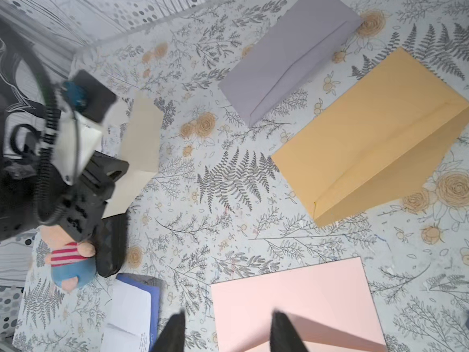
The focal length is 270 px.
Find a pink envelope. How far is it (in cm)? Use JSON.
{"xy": [324, 295], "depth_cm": 34.7}
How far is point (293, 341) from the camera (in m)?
0.08
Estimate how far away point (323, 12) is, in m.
0.43
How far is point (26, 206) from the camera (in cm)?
23.3
